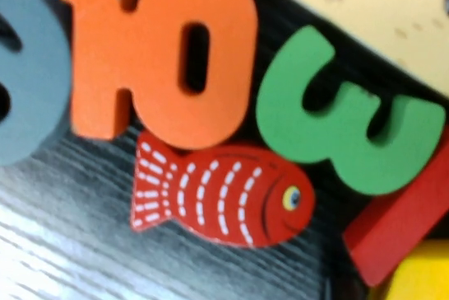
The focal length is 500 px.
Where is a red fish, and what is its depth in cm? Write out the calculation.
Position in the image: (221, 194)
Edge pixels: (134, 180), (314, 206)
Span in the image = √((314 - 134)² + (206 - 180)²) = 182 px
True span ≈ 4.1 cm
Depth = focal length × true span / span in the image = 500 × 4.1 / 182 = 11.3 cm
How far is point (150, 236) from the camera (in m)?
0.127
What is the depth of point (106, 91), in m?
0.105
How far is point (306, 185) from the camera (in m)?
0.111
